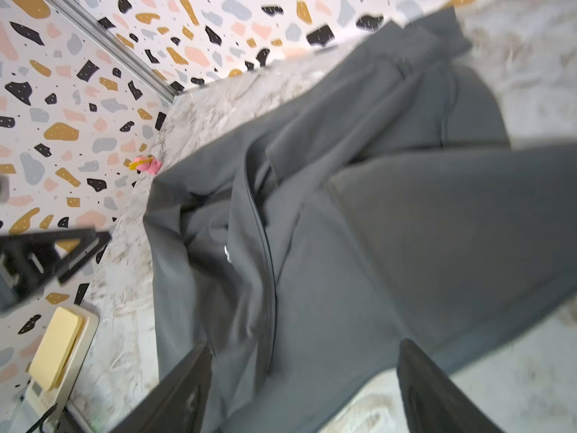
Operator: What distance separates pixel 333,409 from pixel 213,40?
Options: 1364 millimeters | 686 millimeters
Robot: 686 millimeters
Operator: What distance separates pixel 289,136 from pixel 116,337?
Options: 486 millimeters | 837 millimeters
Robot: 486 millimeters
Operator: What distance separates pixel 57,240 from pixel 68,136?
Options: 1097 millimeters | 521 millimeters | 247 millimeters
Robot: 521 millimeters
Operator: Can you tell how far pixel 213,40 is from the camera?
Options: 1212 millimeters | 268 millimeters | 126 millimeters | 570 millimeters
Robot: 570 millimeters
Operator: distance from camera to pixel 57,240?
Options: 260 millimeters | 654 millimeters | 412 millimeters
Robot: 260 millimeters
Operator: So which is further, pixel 68,136 or pixel 258,213?
Options: pixel 258,213 | pixel 68,136
Robot: pixel 68,136
Operator: How far is pixel 333,409 from where the picture was taken?
Options: 242 millimeters | 133 millimeters | 73 millimeters
Robot: 242 millimeters
Operator: Which is further off, pixel 116,337 or pixel 289,136?
Options: pixel 289,136 | pixel 116,337
Robot: pixel 116,337
